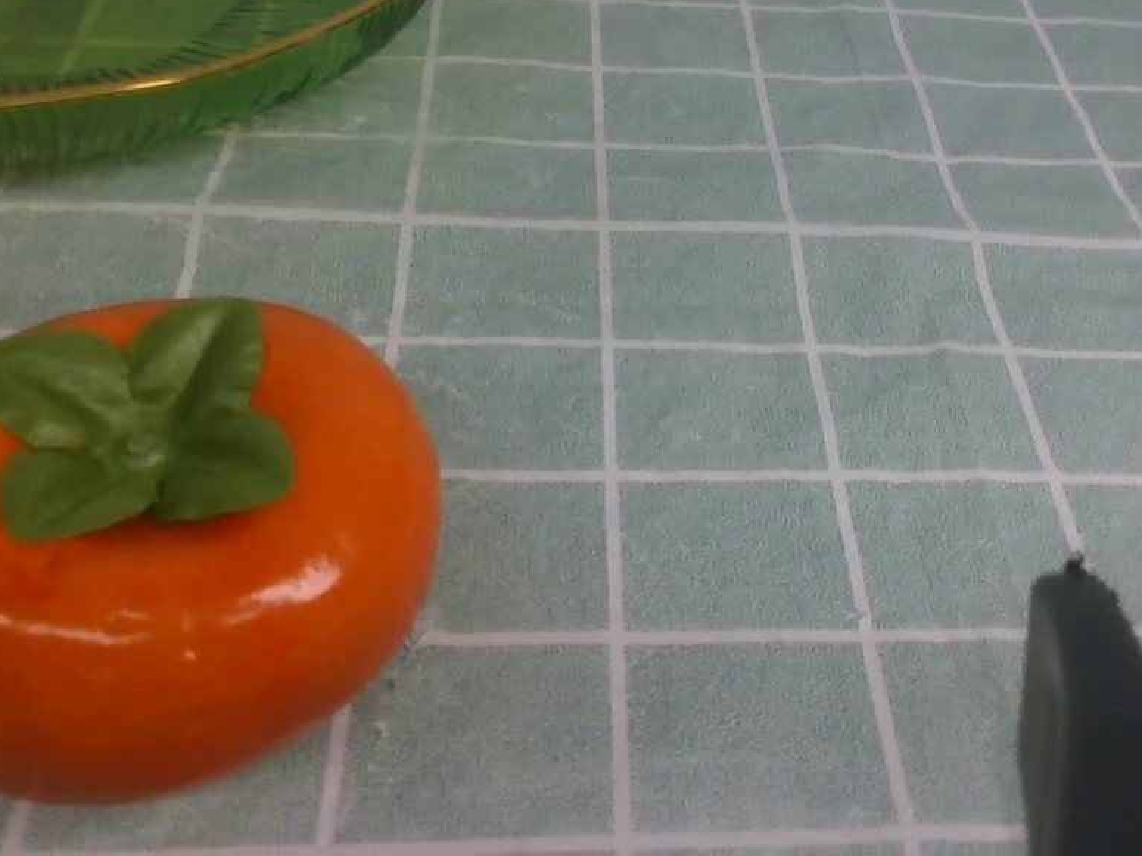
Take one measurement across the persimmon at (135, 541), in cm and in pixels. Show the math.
True size ≈ 7.7 cm
Edge pixels: (53, 321), (222, 775)
Apparent size = √((222 - 53)² + (775 - 321)²) = 484 px
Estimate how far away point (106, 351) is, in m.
0.212
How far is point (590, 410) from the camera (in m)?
0.290
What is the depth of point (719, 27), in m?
0.415
